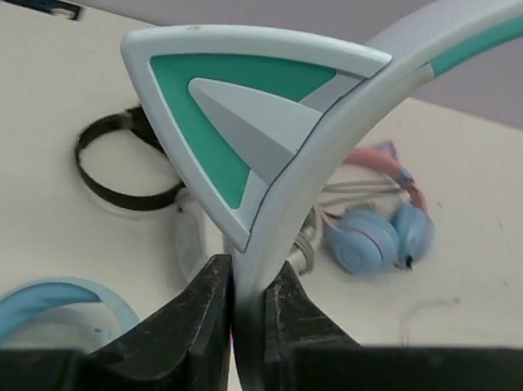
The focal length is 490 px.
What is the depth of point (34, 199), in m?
0.580
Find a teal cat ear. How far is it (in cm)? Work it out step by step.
Position in the image: (233, 95)
Edges: (154, 29), (302, 143)
Span in pixels = √((302 - 154)² + (143 - 29)²) = 187 px
Physical span ≈ 3.9 cm
Distance from the camera = focal length × physical span / span in pixels = 490 × 3.9 / 187 = 10.2 cm
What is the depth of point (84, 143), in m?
0.624
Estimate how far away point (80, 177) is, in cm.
60.9
